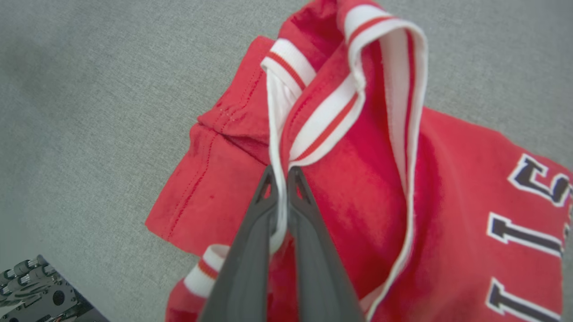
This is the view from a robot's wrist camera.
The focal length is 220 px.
Point (49, 48) nearer to the lens than point (165, 159)? (Y/N)
=> N
So how far away from us is point (158, 132) in this picture?
=> About 16.7 centimeters.
How far away does point (94, 48) sit from the point where this was shot?
=> Point (94, 48) sits about 18.8 centimeters away.
What's the distance to point (516, 68) from the camera position?
=> Estimated at 16.5 centimeters.
Point (122, 76) is how far from the camera?
=> Point (122, 76) sits about 17.9 centimeters away.
Check whether the distance from the camera to point (235, 100) exceeds 7 centimeters. (Y/N)
=> Y
Let me check the distance from point (516, 68) to point (165, 159).
=> About 28.3 centimeters, straight-line.
